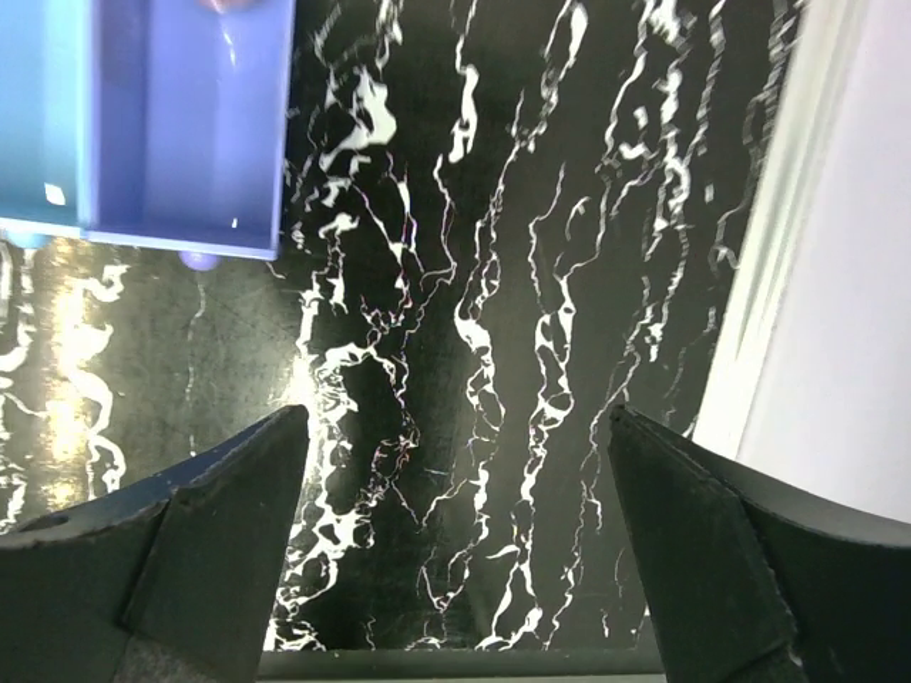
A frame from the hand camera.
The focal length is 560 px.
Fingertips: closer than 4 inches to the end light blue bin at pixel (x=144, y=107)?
Nope.
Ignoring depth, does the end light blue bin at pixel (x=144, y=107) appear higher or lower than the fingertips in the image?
Higher.
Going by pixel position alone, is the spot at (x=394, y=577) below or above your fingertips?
Below.
